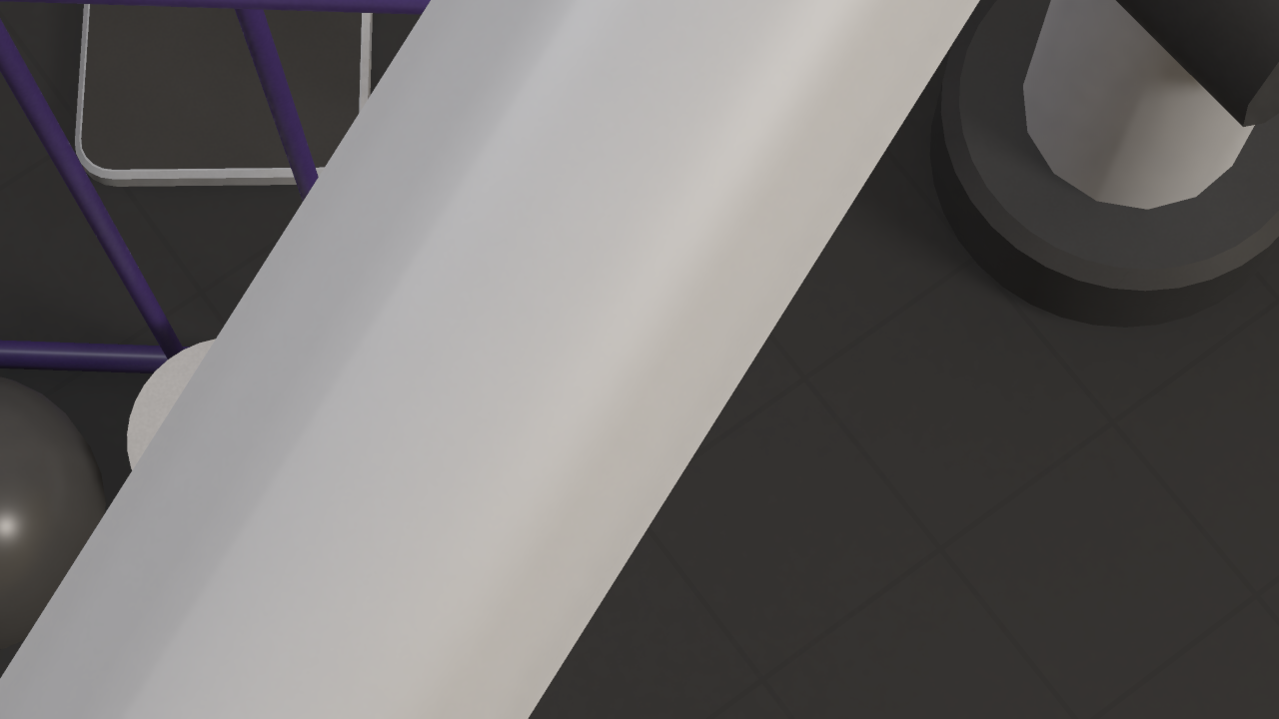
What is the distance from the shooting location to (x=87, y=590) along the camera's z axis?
11.28 inches

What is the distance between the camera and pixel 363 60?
65.9cm

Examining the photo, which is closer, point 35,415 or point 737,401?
point 35,415

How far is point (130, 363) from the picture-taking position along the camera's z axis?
2.078 ft

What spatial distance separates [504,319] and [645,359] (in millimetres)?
17

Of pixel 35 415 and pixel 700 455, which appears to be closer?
pixel 35 415

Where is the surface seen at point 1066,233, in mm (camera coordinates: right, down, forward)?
(103, -31, 613)

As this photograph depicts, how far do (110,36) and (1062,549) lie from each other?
27.7cm

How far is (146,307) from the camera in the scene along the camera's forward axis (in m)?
0.592

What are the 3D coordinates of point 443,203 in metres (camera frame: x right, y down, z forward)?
(-0.021, -0.017, 0.278)

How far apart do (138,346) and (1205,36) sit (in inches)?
11.07

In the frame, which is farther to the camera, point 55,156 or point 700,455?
point 700,455

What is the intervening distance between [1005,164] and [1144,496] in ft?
0.294

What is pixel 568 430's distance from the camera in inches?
10.96

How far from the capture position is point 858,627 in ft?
2.030

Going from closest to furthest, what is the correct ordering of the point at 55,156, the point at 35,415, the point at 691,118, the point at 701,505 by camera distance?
the point at 691,118, the point at 55,156, the point at 35,415, the point at 701,505

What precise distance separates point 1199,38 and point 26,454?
0.895 ft

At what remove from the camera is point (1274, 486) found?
629 mm

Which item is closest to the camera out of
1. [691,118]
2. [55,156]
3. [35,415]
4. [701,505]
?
[691,118]

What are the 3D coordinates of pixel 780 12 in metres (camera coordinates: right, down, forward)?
(0.015, -0.038, 0.278)

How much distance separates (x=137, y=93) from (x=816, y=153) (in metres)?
0.402

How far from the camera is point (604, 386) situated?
0.916 ft

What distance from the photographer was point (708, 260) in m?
0.282
